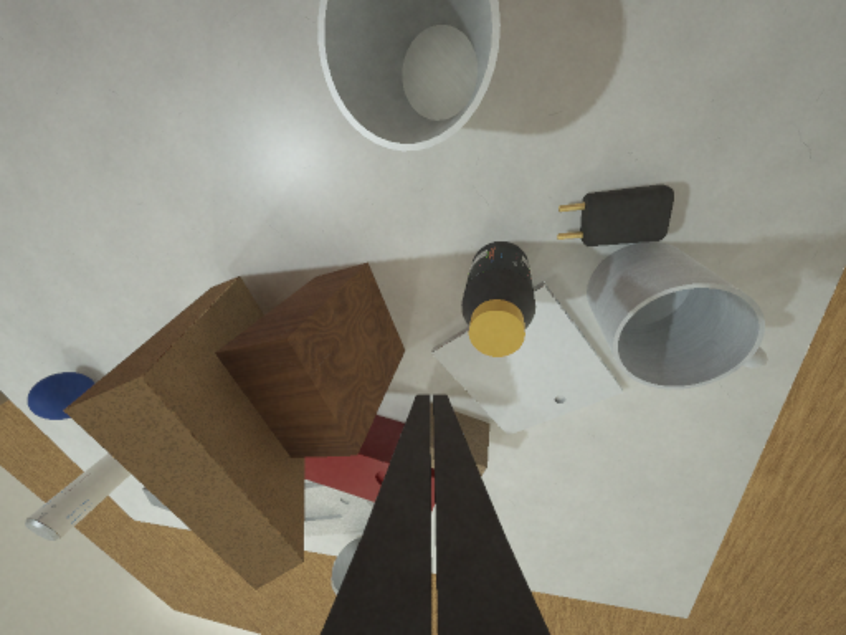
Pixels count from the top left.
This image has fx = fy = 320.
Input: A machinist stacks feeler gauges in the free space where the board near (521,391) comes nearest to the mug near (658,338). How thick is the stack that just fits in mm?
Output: 16
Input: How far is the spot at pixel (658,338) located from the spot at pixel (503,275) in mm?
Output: 139
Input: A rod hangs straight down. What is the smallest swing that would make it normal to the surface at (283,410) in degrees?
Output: 0
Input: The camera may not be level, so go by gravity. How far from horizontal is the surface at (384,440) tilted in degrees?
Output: 90
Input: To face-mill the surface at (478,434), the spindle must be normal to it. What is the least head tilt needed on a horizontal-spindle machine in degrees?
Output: 0
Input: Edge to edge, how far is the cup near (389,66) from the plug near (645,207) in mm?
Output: 84
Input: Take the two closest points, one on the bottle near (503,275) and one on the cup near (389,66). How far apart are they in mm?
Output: 77
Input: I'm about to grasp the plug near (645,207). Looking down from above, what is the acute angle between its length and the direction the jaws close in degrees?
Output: 8
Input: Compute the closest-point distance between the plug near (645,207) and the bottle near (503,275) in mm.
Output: 25
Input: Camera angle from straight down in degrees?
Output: 32
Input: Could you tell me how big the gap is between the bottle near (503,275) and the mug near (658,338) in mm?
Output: 46
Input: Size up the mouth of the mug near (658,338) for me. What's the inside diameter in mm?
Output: 66
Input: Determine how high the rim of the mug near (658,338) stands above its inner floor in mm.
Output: 71
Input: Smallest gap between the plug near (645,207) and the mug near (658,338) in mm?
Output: 6
